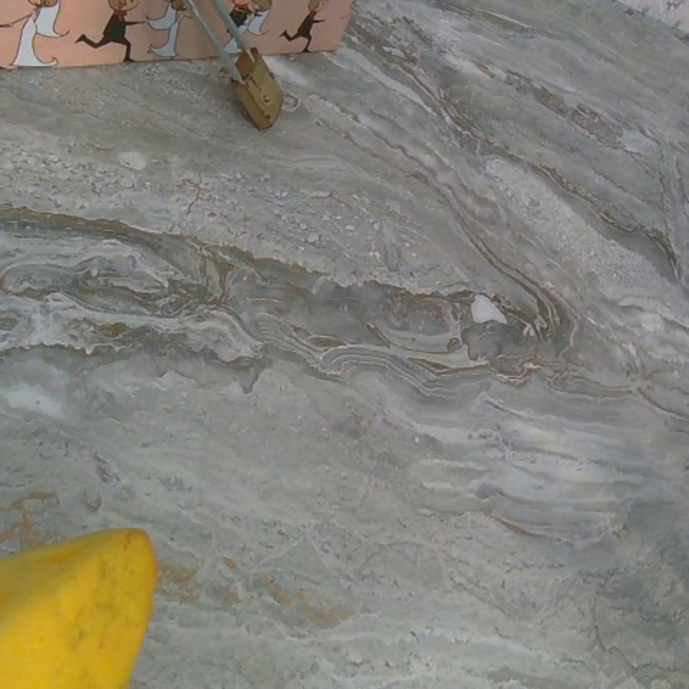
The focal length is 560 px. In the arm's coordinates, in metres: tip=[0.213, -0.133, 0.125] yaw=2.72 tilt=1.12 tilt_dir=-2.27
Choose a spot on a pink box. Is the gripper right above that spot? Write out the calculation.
Pink box: pixel (6, 35)
Where the gripper would land: (252, 627)
Error right in the picture ≈ -0.134 m
Error up in the picture ≈ 0.194 m
Picture right, in the arm's axes = (cos(yaw), sin(yaw)) = (cos(2.72), sin(2.72)) = (-0.912, 0.409)
Picture up, in the arm's axes = (-sin(yaw), cos(yaw)) = (-0.409, -0.912)
Move = error right × picture right + error up × picture up = -0.134 × (-0.912, 0.409) + 0.194 × (-0.409, -0.912) = (0.043, -0.232) m
Goal = tip + move = (0.213, -0.133) + (0.043, -0.232) = (0.256, -0.365) m
Length of the move = √(0.043² + (-0.232)²) = 0.236 m
Lined up (within 0.02 m)? 0.236 ≥ 0.02, so no
